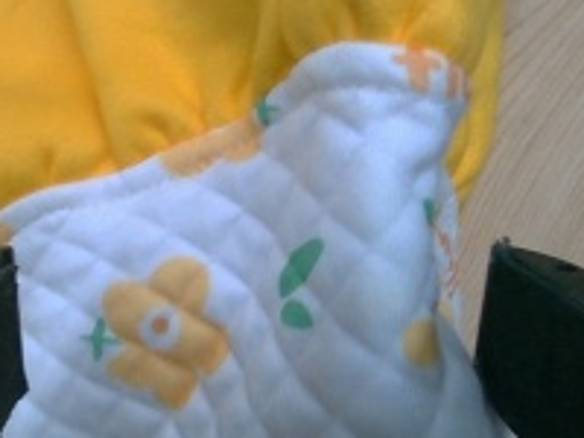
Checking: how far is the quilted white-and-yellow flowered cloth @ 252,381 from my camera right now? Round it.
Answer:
roughly 0.11m
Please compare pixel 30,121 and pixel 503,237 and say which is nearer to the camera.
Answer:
pixel 30,121
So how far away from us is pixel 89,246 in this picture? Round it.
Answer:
roughly 0.13m
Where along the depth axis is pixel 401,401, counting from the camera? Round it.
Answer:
roughly 0.09m
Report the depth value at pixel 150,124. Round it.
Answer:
roughly 0.13m
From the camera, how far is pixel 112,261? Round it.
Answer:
roughly 0.12m
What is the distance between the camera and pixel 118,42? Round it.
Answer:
roughly 0.13m
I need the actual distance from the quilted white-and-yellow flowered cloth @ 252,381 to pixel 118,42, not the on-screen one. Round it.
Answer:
roughly 0.07m
